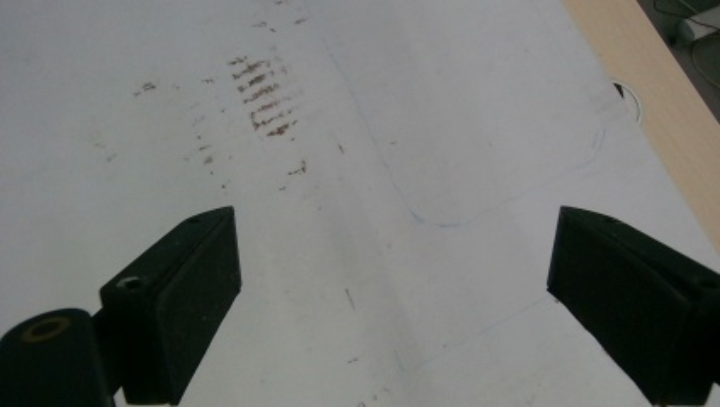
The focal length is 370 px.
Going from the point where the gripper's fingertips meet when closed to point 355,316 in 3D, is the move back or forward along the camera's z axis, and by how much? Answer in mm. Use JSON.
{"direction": "forward", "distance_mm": 137}

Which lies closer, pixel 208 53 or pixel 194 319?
pixel 194 319

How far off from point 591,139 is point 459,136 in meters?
0.107

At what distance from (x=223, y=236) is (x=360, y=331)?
181 millimetres

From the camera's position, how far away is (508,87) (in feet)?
0.965

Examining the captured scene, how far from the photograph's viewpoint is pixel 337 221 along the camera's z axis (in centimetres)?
26.2

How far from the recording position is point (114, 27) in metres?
0.282

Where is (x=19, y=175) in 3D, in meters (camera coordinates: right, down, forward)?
(-0.236, -0.019, 0.254)

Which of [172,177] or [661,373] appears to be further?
[172,177]

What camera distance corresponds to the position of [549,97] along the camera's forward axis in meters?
0.295

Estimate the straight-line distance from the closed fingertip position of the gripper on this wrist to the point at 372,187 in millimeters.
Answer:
158

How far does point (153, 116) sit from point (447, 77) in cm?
22.5

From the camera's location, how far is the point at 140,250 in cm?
24.9

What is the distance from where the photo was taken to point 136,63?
277mm

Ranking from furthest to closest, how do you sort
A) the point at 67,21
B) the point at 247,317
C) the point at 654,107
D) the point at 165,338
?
the point at 654,107
the point at 67,21
the point at 247,317
the point at 165,338

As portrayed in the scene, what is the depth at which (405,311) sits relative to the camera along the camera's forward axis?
0.252 metres

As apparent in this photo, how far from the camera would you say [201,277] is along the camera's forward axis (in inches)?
3.04

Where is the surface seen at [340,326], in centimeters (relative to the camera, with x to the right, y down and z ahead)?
(-1.3, 8.3, 24.8)

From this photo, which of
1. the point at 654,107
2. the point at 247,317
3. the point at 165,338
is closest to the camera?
the point at 165,338

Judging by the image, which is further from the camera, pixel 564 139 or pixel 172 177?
pixel 564 139

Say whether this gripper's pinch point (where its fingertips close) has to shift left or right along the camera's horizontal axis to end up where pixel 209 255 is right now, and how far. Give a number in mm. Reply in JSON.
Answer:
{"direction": "left", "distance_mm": 42}

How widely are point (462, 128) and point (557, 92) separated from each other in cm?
8.8

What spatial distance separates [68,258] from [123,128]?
3.82 inches

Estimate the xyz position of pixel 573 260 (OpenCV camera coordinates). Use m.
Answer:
(0.051, 0.014, 0.088)

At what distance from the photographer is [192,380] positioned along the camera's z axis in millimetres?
235

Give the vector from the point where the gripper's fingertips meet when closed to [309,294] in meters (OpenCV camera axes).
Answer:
(-0.042, 0.055, 0.138)

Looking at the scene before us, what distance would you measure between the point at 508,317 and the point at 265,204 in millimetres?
188
